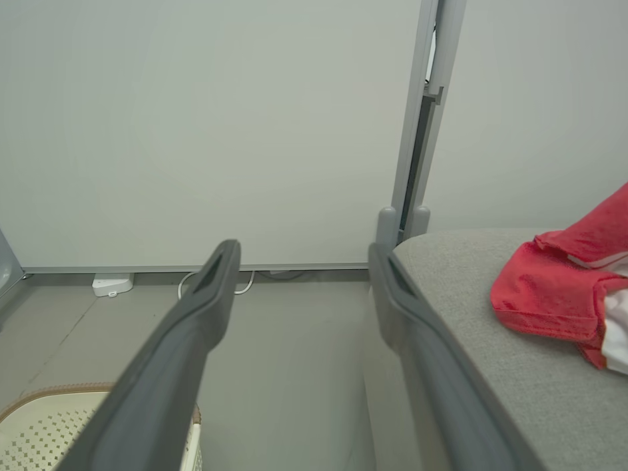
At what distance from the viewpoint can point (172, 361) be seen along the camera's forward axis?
0.066 m

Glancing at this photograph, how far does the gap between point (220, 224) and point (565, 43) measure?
0.786 m

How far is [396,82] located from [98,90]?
1.867 feet

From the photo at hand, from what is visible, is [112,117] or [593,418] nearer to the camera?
[593,418]

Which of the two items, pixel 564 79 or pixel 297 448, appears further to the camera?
pixel 564 79

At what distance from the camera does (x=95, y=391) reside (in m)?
0.459

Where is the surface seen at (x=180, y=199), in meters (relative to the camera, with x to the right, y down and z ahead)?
(-0.302, -0.082, 0.726)

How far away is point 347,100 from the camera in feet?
2.077

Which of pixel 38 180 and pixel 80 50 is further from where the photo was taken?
pixel 38 180

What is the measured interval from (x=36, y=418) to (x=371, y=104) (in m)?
0.767

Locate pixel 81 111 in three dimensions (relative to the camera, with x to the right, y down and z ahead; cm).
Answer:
(-45.7, -24.4, 61.3)

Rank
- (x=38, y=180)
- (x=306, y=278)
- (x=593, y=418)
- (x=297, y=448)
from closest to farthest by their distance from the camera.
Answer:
(x=593, y=418) → (x=297, y=448) → (x=38, y=180) → (x=306, y=278)

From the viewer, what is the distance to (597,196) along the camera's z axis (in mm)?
759

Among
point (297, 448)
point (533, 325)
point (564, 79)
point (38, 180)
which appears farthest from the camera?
point (38, 180)

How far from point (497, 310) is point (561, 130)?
584mm

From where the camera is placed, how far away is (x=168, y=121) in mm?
633

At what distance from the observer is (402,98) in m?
0.635

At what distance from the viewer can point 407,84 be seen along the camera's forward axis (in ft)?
2.043

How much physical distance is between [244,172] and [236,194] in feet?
0.182

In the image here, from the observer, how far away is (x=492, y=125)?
0.668 metres

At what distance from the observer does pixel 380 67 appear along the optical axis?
603 mm

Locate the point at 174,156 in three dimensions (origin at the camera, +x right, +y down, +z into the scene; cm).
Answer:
(-29.4, -16.6, 67.3)

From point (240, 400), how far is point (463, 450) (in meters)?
0.646
